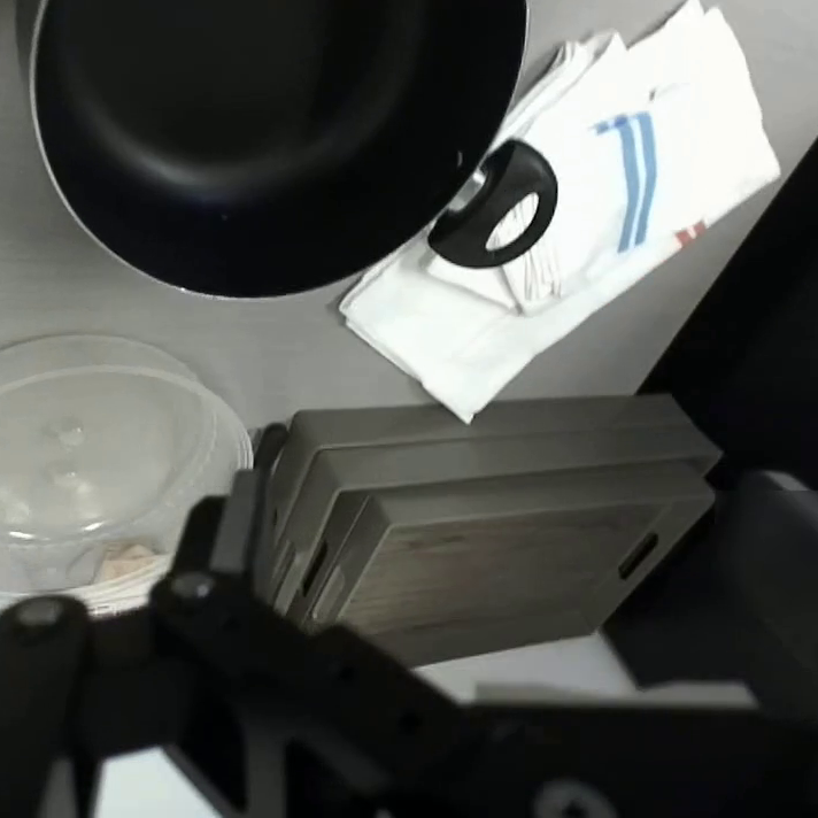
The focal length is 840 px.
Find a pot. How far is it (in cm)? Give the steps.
Position in the image: (267, 121)
Edge pixels: (40, 144), (524, 144)
Span in pixels = 524 - 40 = 484 px
Actual span ~ 28.2 cm
Depth = focal length * actual span / span in pixels = 840 * 28.2 / 484 = 48.9 cm
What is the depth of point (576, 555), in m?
0.902
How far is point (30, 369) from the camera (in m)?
0.545
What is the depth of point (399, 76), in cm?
48.5
